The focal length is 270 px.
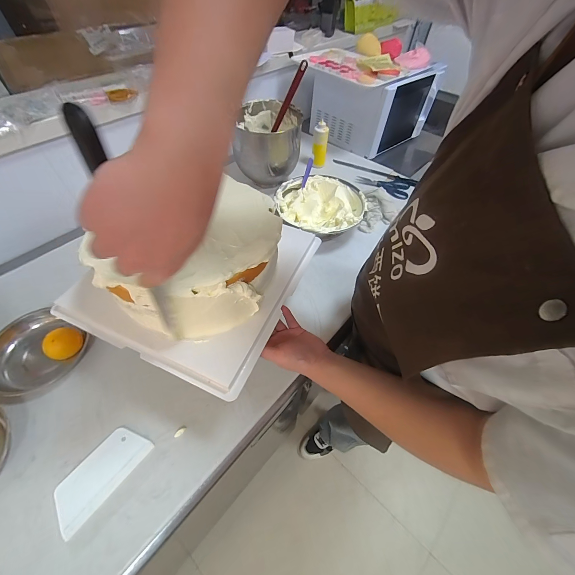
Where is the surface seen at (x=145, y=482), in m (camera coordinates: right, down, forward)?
(-0.231, 0.318, 0.444)

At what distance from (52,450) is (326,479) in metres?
1.056

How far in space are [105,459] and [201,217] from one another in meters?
0.486

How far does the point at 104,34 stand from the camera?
706 mm

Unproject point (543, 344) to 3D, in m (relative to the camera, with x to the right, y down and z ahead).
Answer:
(0.154, 0.035, 0.164)

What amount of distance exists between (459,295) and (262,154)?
72.9 cm

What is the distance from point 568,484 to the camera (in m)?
0.189

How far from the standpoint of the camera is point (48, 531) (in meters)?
0.405

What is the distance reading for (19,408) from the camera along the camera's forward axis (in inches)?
19.37

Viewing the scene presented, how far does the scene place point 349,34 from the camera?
1228mm

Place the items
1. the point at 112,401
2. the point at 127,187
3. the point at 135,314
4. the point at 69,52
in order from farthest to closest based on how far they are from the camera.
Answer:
1. the point at 69,52
2. the point at 112,401
3. the point at 135,314
4. the point at 127,187

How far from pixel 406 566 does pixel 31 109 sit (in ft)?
5.880

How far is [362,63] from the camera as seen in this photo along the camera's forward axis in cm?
100.3

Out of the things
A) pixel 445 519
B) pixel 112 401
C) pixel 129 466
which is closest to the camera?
pixel 129 466

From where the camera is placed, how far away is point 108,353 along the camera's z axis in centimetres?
54.6

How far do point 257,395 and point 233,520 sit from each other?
0.929m

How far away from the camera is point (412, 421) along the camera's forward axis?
329 millimetres

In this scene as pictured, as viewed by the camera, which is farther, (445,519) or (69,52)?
(445,519)

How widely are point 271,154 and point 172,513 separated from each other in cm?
85.3

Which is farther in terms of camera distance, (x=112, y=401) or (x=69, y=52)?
(x=69, y=52)

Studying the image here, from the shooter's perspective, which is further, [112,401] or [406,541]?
[406,541]

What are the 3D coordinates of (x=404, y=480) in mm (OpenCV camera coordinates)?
(531, 880, 1237)

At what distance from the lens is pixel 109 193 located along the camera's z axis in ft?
0.605
